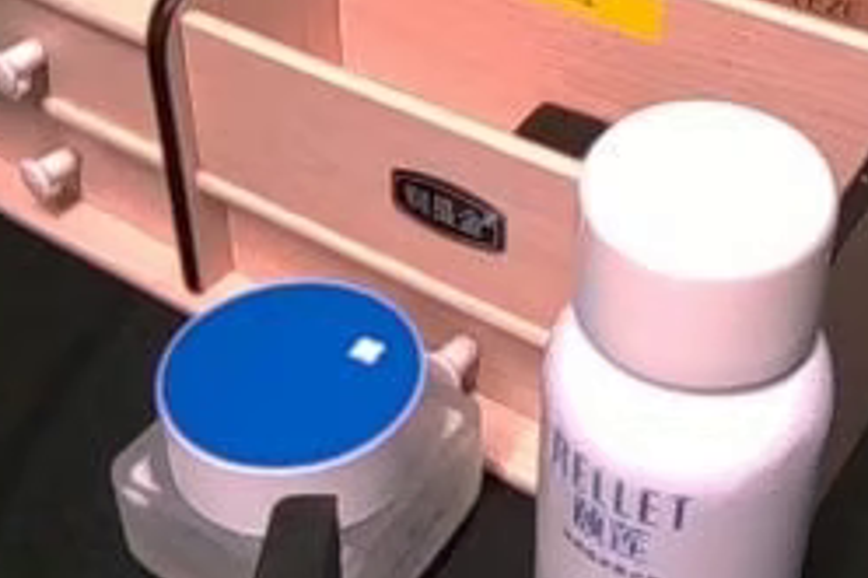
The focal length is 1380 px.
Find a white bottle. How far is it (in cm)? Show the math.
Location: (684, 390)
Opposite edges: (543, 455), (816, 469)
Size in the image = √((816 - 543)² + (469 - 455)²) = 273 px
Actual size ≈ 3.9 cm
Distance from the camera = focal length · actual size / size in the image = 1380 · 3.9 / 273 = 19.7 cm
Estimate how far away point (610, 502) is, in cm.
19.5
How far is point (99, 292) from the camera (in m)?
0.38
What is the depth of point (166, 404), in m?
0.27
